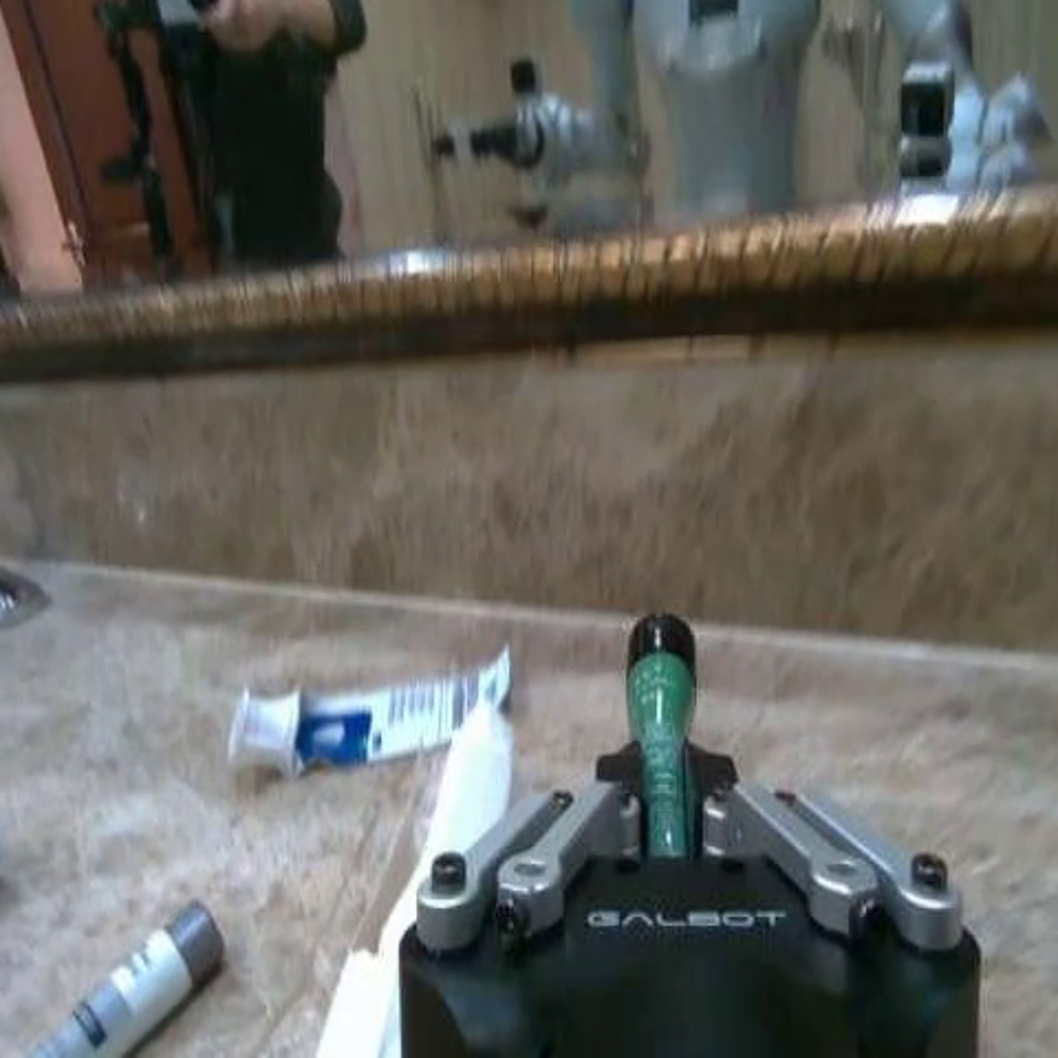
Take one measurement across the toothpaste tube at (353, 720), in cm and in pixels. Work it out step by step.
Real size: about 14.0 cm
Opposite edges: (231, 741), (504, 695)
Size in pixels = sqrt((504 - 231)^2 + (741 - 695)^2) = 277 px
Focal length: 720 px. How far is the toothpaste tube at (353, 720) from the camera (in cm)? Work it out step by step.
Distance = focal length * real size / size in pixels = 720 * 14.0 / 277 = 36.4 cm
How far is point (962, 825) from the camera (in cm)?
30.0
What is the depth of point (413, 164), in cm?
236.1
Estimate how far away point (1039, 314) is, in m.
0.328
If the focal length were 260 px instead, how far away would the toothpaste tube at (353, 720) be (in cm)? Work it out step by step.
Distance = focal length * real size / size in pixels = 260 * 14.0 / 277 = 13.1 cm
